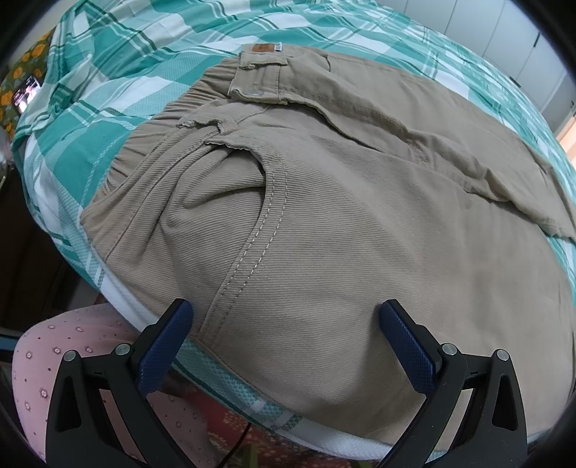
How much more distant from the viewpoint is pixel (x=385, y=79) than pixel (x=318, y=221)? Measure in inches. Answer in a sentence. Pixel (x=385, y=79) is 4.5in farther back.
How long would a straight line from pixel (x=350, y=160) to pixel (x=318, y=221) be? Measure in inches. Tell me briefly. Just about 2.3in.
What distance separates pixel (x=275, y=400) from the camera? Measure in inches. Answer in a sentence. It's about 3.4in away.
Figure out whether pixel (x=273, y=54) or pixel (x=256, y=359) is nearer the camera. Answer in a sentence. Pixel (x=256, y=359) is in front.
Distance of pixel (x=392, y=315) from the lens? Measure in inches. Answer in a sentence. The camera is 3.3in from pixel (x=392, y=315).
